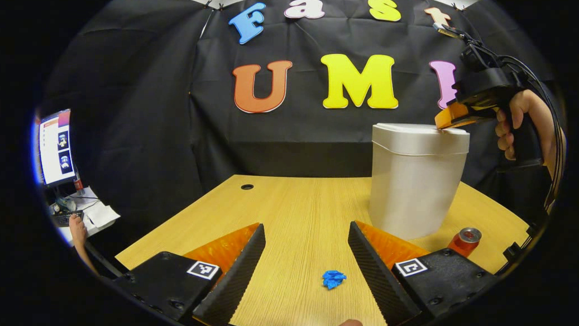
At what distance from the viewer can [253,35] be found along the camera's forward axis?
2.193ft

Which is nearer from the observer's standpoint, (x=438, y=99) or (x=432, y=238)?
(x=432, y=238)

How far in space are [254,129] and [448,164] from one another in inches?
28.29

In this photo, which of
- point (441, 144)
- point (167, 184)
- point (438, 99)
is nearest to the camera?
point (441, 144)

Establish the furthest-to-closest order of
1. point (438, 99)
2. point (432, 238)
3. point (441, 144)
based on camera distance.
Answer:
1. point (438, 99)
2. point (432, 238)
3. point (441, 144)

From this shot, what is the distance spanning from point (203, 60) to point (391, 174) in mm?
1002

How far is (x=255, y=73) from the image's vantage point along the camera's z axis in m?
0.715

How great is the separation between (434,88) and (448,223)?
2.131 ft

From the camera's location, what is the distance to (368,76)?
0.611 m

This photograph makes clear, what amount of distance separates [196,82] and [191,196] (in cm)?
66.7

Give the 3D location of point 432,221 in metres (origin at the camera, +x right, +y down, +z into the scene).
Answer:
(0.307, 0.154, 0.278)

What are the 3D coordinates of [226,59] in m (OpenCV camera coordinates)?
(-0.337, -0.581, 0.717)

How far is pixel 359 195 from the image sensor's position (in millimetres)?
564

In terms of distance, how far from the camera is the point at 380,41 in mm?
550

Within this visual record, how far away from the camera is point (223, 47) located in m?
0.700

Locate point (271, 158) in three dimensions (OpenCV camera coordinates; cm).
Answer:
(-8.2, -2.0, 78.3)

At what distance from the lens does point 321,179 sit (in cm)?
72.6

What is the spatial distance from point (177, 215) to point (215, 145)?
0.482m

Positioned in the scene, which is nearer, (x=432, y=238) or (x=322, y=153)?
(x=432, y=238)

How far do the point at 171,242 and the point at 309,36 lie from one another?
3.257 feet

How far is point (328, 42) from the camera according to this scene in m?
0.611

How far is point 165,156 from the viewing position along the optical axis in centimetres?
68.0

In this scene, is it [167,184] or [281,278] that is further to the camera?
[167,184]
